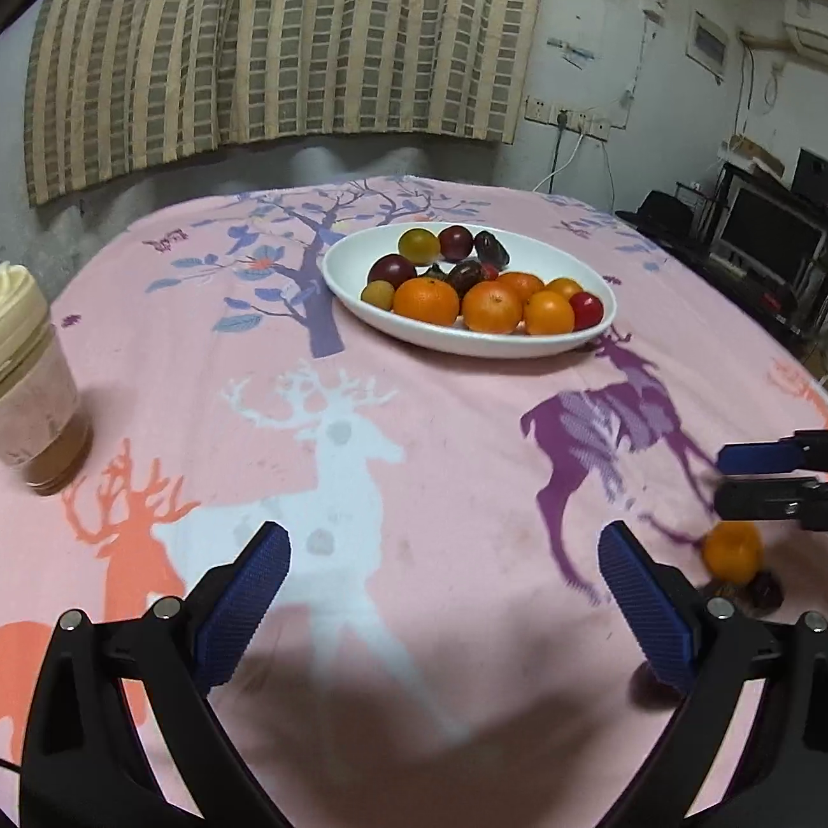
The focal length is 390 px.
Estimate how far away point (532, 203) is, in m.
0.65
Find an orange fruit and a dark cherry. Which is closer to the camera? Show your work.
Orange fruit: at (425, 300), depth ~ 25.2 cm
Dark cherry: at (393, 269), depth ~ 28.0 cm
Comparison: 25.2 < 28.0
Answer: orange fruit
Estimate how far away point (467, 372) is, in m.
0.26
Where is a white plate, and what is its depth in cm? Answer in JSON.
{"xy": [351, 256], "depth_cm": 33.7}
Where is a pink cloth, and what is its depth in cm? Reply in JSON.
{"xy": [439, 665], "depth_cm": 13.1}
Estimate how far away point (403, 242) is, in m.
0.36
